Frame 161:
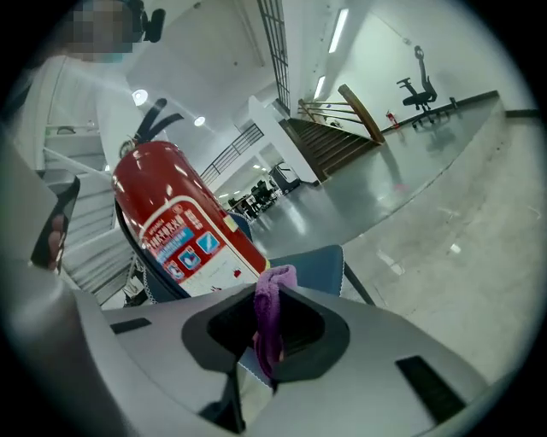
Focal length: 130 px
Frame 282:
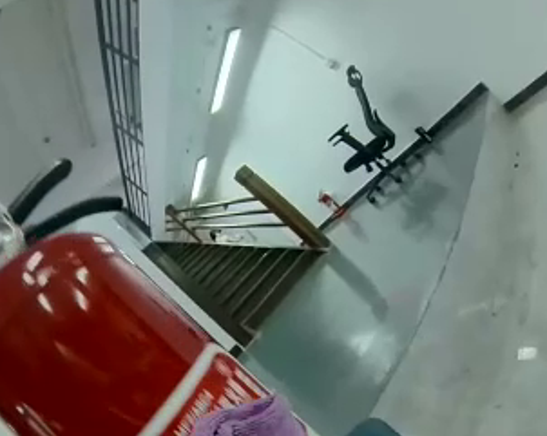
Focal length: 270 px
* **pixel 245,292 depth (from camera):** 277 centimeters
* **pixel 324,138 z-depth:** 347 centimeters
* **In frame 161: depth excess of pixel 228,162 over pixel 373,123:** 407 centimeters
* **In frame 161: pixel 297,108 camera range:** 351 centimeters
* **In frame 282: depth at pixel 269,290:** 264 centimeters
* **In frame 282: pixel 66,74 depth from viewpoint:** 431 centimeters
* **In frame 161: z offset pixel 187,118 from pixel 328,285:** 344 centimeters
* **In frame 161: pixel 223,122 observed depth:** 494 centimeters
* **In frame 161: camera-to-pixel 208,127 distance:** 469 centimeters
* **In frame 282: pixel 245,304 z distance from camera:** 258 centimeters
